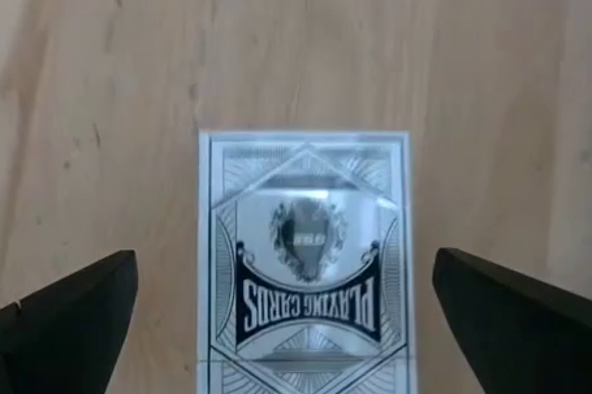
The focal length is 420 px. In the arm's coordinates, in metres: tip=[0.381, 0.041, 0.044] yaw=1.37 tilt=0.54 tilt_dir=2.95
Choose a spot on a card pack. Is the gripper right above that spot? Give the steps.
Card pack: at (306, 276)
Going straight down, the gripper lands at: (280, 266)
Gap right in the picture ~ 0.007 m
Gap up in the picture ~ -0.004 m
Picture right, in the arm's axes = (cos(yaw), sin(yaw)) = (cos(1.37), sin(1.37)) = (0.199, 0.980)
Picture up, in the arm's axes = (-sin(yaw), cos(yaw)) = (-0.980, 0.199)
Move = gap right * picture right + gap up * picture up = 0.007 * (0.199, 0.980) + (-0.004) * (-0.980, 0.199) = (0.005, 0.006) m
Goal = tip + move = (0.381, 0.041) + (0.005, 0.006) = (0.386, 0.047) m
Length of the move = sqrt(0.005**2 + 0.006**2) = 0.008 m
Lined up (within 0.02 m)? 0.008 < 0.02, so yes
